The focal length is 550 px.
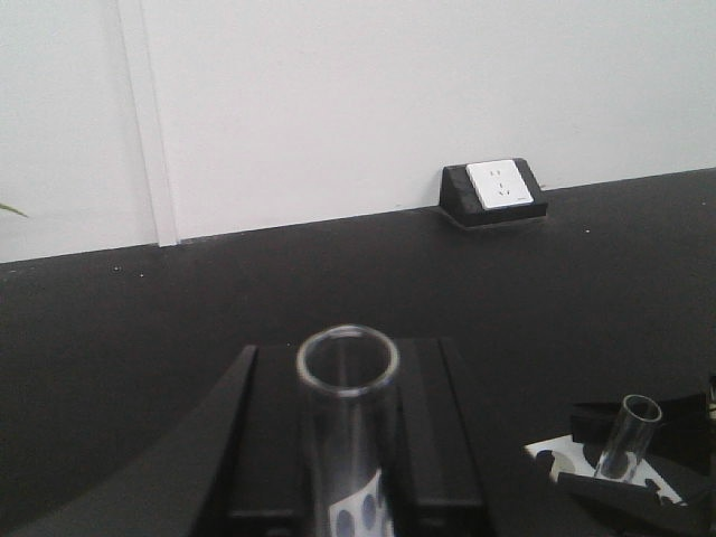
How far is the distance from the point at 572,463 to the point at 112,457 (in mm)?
354

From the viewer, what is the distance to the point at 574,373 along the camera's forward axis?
56.1cm

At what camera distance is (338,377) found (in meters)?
0.096

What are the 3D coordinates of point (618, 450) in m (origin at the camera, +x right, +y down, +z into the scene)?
(0.144, 0.109, 0.295)

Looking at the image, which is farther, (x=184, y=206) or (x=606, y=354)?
(x=184, y=206)

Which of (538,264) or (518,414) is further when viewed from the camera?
(538,264)

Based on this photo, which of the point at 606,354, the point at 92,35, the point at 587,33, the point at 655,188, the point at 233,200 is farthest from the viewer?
the point at 655,188

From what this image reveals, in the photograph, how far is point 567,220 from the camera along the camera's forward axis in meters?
0.864

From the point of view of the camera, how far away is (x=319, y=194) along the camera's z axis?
2.723 ft

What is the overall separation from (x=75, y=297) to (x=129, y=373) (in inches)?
6.62

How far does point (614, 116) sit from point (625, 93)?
40mm

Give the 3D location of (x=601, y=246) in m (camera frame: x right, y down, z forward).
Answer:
(0.365, 0.003, 0.795)

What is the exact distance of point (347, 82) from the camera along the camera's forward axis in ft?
2.505

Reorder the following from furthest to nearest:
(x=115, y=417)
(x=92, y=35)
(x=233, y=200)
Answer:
(x=233, y=200) → (x=92, y=35) → (x=115, y=417)

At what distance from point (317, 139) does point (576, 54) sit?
1.415 feet

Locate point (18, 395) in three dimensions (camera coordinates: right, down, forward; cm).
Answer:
(-30.4, 14.1, 51.8)

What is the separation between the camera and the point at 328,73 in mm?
749

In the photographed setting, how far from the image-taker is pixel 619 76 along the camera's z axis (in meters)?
0.910

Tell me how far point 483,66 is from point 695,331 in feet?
1.483

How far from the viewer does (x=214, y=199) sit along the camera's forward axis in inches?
30.63

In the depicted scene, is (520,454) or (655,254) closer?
(520,454)

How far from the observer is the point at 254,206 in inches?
31.62

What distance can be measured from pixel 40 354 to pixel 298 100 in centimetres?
43.6
